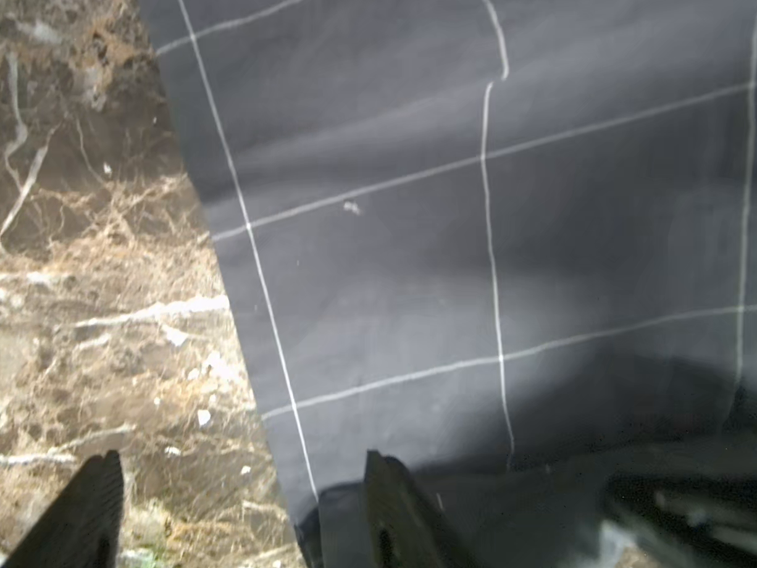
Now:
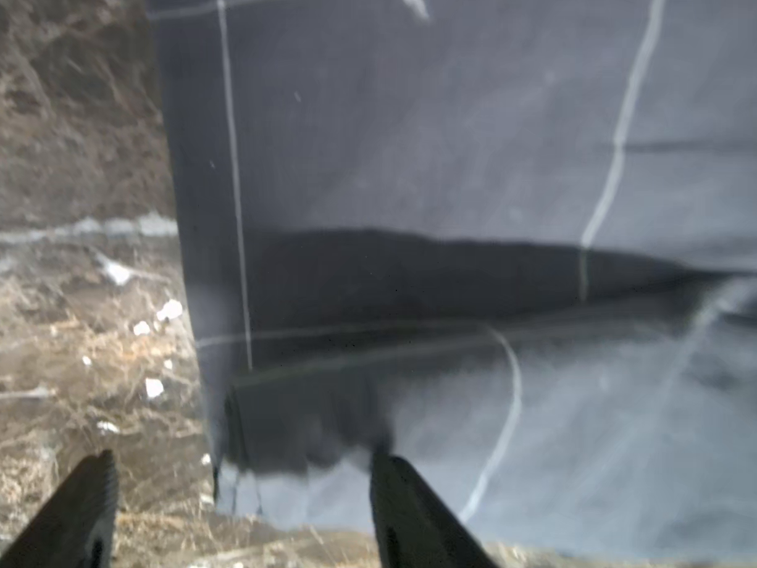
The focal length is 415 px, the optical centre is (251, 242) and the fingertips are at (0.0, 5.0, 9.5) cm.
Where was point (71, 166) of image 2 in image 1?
[146, 272]
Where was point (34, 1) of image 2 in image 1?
[126, 184]
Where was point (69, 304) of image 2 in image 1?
[145, 361]
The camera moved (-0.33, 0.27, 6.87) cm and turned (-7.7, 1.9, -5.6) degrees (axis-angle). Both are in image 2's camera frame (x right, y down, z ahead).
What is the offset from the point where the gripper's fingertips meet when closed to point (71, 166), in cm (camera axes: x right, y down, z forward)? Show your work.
Match in image 1: (146, 272)
Lens distortion: small
Without the rotation = (146, 272) rotated by (7.7, -1.9, 5.6) degrees = (131, 205)
Disparity in x = 131 − 71 = 60 px
Pixels from centre = 131 − 251 = -120 px
Depth = (focal length × move right − pixels from centre × move ahead) / disparity = (415 × (-0.33) − (-120) × 6.87) / 60 = (-136.95 − (-824.4)) / 60 = 687.45 / 60 = 11.5 cm
Right of the camera = (x − centre x) × depth / focal length = (71 − 251) × 11.5 / 415 = -5.0 cm
Down from the camera = (y − centre y) × depth / focal length = (166 − 242) × 11.5 / 415 = -2.1 cm
Offset = (right, down, depth) − fingertips = (-5.0, -2.1, 11.5) − (0.0, 5.0, 9.5) = (-5.0, -7.1, 2.0) cm
Between the fingers? no
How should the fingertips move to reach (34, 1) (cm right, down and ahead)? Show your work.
Match in image 1: (126, 184)
Lens distortion: small
Without the rotation = (126, 184) rotated by (7.7, -1.9, 5.6) degrees = (116, 112)
Disparity in y = 112 − 1 = 111 px
Pixels from centre = 112 − 242 = -130 px
Depth = (focal length × move down − pixels from centre × move ahead) / disparity = (415 × 0.27 − (-130) × 6.87) / 111 = (112.05 − (-893.1)) / 111 = 1005.15 / 111 = 9.1 cm
Right of the camera ≈ -4.7 cm
Down from the camera ≈ -4.9 cm
Offset = (right, down, depth) − fingertips = (-4.7, -4.9, 9.1) − (0.0, 5.0, 9.5) = (-4.7, -9.9, -0.4) cm
Between the fingers? no
